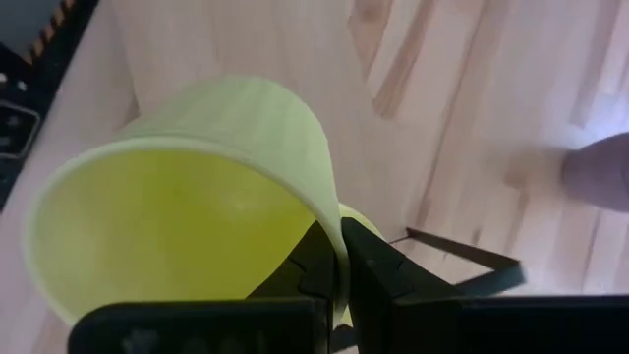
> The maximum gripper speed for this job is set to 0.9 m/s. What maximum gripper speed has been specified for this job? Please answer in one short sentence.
The specified maximum gripper speed is 0.9 m/s.
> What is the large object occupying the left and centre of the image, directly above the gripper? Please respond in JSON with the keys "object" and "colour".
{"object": "cup", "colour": "pale yellow"}
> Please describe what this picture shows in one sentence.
A pale yellow cup is seen at close range beside a black gripper, above a light wooden surface with a purple object at the right edge and a dark object in the upper left corner.
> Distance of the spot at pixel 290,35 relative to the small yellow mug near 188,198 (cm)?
roughly 20.1cm
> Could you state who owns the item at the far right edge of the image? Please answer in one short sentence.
The owner of that item cannot be determined from the photograph.
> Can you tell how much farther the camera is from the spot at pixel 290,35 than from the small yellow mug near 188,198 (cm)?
roughly 14.4cm
